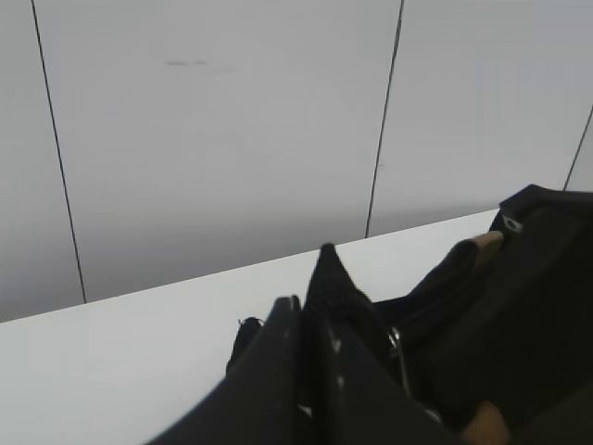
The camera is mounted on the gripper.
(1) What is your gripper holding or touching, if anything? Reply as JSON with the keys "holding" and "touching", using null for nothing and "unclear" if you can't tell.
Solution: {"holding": "unclear", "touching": "unclear"}
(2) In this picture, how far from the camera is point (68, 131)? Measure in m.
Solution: 0.50 m
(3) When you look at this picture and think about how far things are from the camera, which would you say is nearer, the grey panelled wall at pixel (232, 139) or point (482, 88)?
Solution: The grey panelled wall at pixel (232, 139)
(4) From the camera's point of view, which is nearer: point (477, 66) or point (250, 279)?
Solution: Point (250, 279)
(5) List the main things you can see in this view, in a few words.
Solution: Grey panelled wall, white surface, dark gripper, dark shapes at right
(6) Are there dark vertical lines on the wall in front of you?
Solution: Yes, thin dark lines run up the wall.
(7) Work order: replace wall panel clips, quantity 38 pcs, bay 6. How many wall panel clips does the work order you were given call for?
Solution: The work order calls for 38 pcs.
